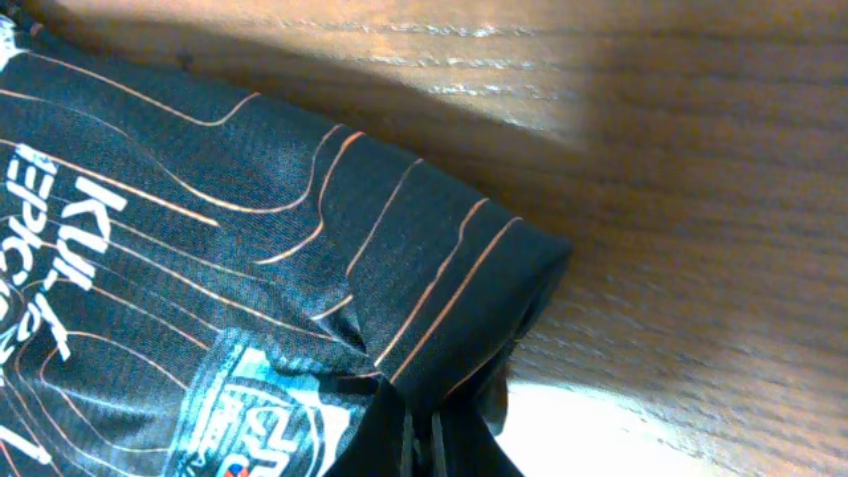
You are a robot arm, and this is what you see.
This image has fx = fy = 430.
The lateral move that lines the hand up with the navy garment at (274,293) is 3.5 cm left.
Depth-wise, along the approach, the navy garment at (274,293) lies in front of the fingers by 1.7 cm.
